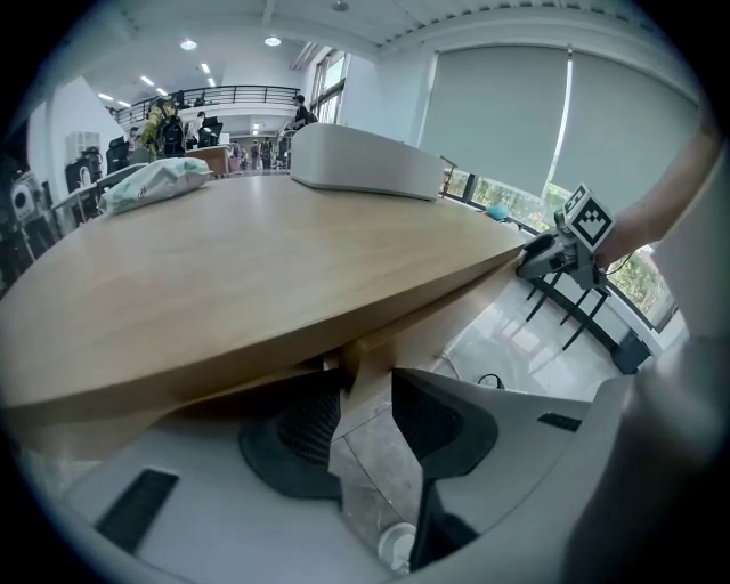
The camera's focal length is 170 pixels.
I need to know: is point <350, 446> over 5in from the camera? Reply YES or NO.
YES
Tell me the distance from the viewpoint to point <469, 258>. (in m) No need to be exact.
0.09m
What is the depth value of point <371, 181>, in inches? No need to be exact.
9in
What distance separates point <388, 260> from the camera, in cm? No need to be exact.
7cm
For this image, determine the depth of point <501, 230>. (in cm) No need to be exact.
23cm
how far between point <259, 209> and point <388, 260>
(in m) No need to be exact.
0.11m
